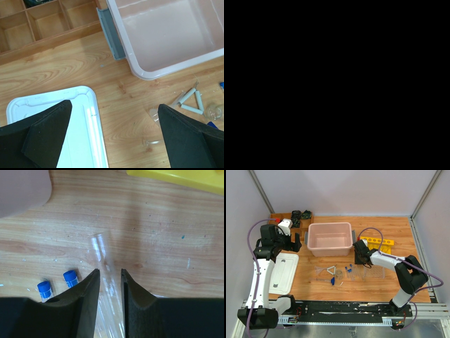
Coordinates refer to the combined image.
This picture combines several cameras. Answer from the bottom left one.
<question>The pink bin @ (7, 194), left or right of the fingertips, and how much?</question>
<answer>Left by 2.3in.</answer>
